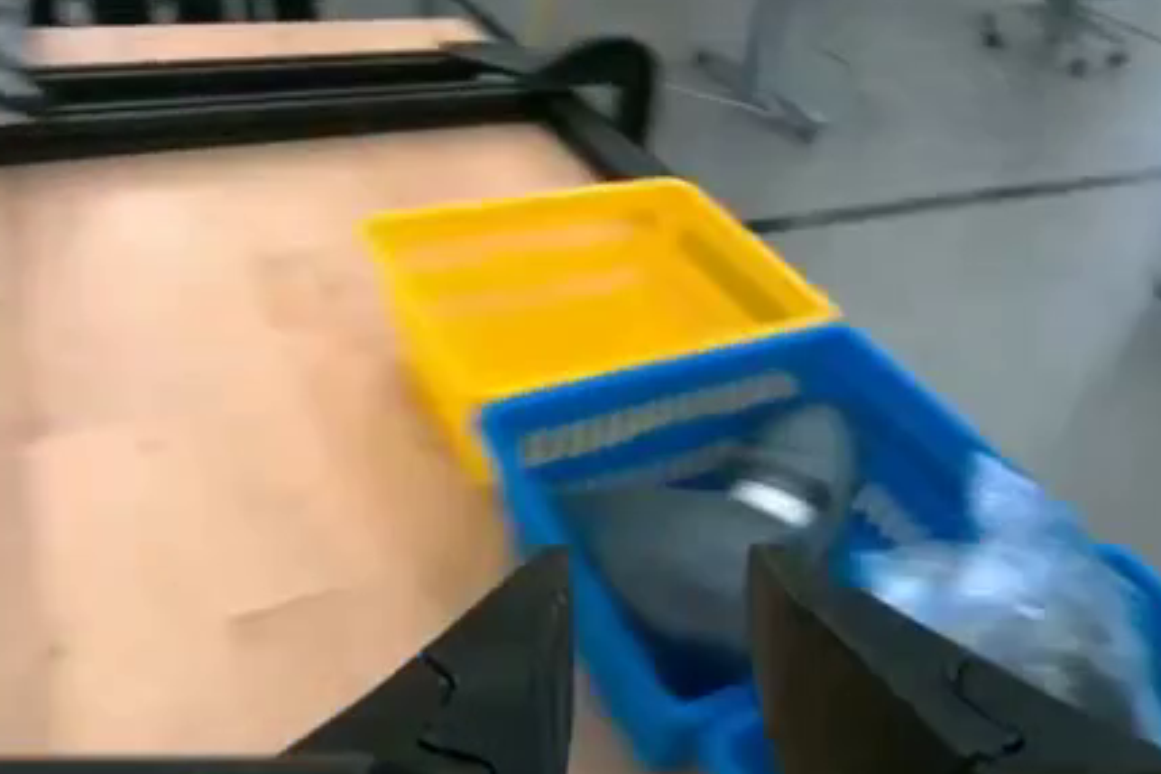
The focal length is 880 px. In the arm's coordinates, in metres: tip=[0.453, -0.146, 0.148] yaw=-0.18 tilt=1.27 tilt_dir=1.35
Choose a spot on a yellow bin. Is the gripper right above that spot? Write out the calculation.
Yellow bin: pixel (572, 285)
Spot straight below the gripper: below the picture
Error right in the picture ≈ 0.001 m
Error up in the picture ≈ 0.274 m
Picture right, in the arm's axes = (cos(yaw), sin(yaw)) = (cos(-0.18), sin(-0.18)) = (0.984, -0.179)
Picture up, in the arm's axes = (-sin(yaw), cos(yaw)) = (0.179, 0.984)
Move = error right · picture right + error up · picture up = 0.001 · (0.984, -0.179) + 0.274 · (0.179, 0.984) = (0.050, 0.269) m
Target = tip + move = (0.453, -0.146) + (0.050, 0.269) = (0.503, 0.123) m
Distance to move = √(0.050² + 0.269²) = 0.274 m
Lined up (within 0.02 m)? 0.274 ≥ 0.02, so no
